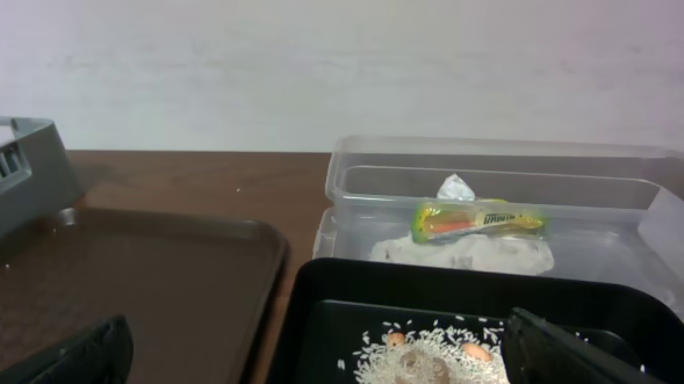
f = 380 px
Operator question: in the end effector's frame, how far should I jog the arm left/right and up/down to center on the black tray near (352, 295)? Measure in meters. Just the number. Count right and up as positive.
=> (+0.036, -0.133)
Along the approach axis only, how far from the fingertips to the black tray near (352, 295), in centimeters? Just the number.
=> 19.3
